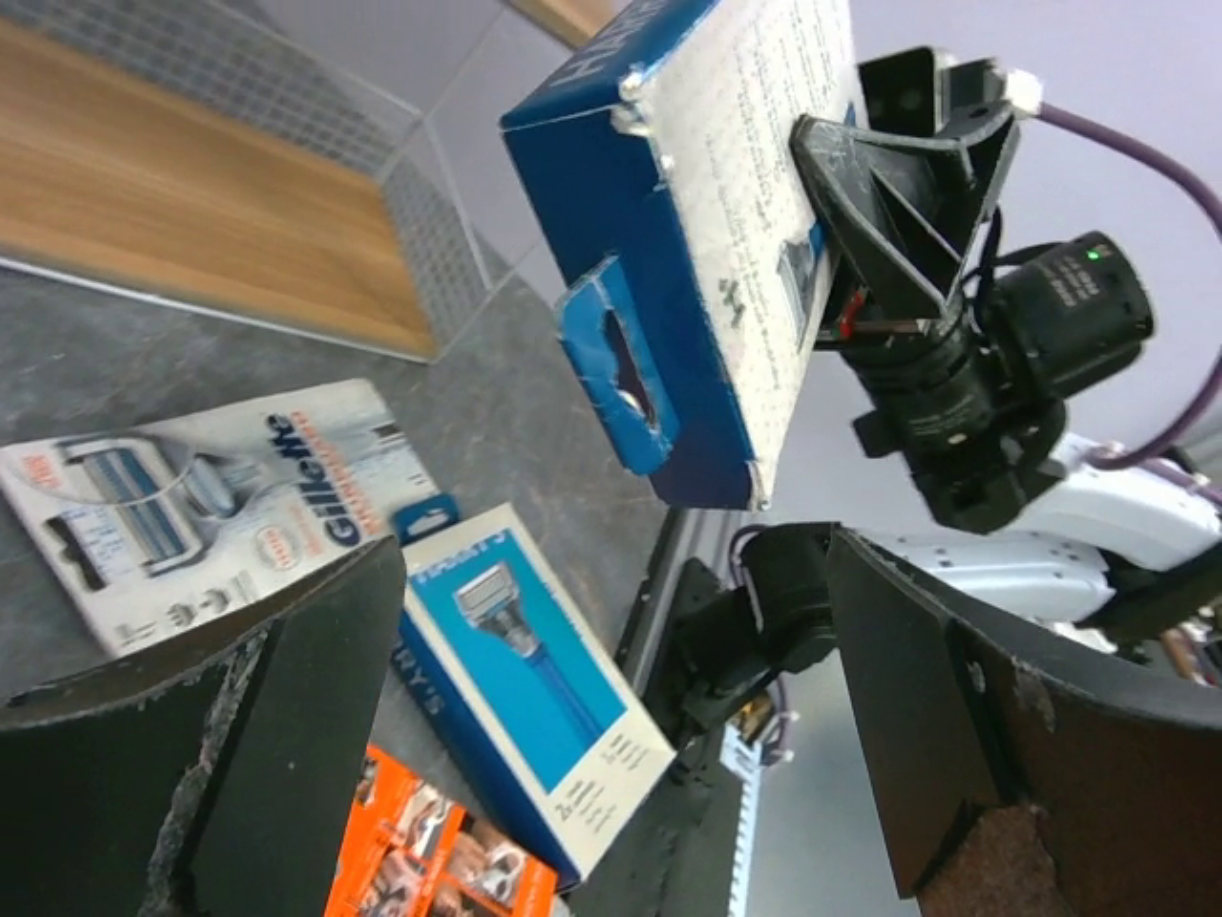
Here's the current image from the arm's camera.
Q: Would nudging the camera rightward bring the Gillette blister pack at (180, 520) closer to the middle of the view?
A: no
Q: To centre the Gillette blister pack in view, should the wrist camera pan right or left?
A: left
